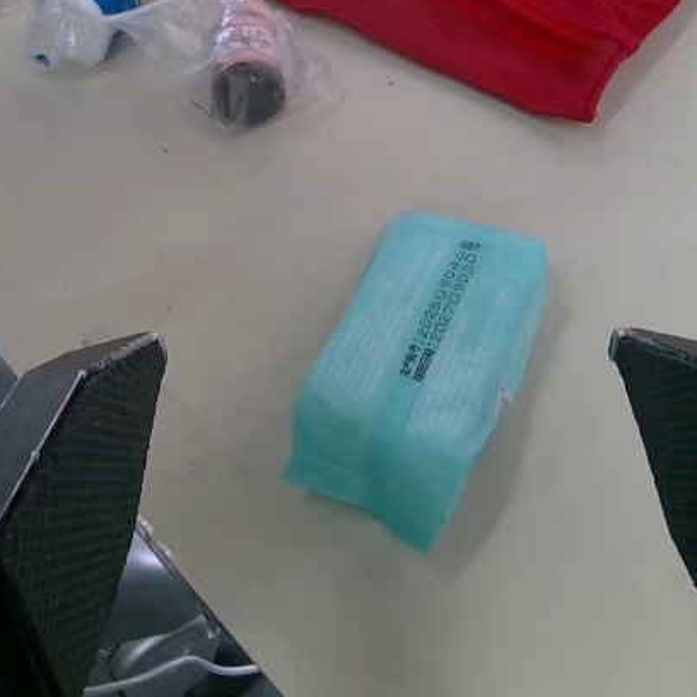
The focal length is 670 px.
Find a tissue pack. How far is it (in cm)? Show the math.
Location: (429, 373)
Edges: (339, 321), (504, 409)
Size in the image = √((504 - 339)² + (409 - 321)²) = 187 px
Physical size ≈ 4.6 cm
Distance from the camera = focal length × physical size / size in the image = 670 × 4.6 / 187 = 16.5 cm
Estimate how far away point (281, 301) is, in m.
0.198
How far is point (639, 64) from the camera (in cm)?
26.2
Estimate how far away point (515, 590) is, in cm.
14.7
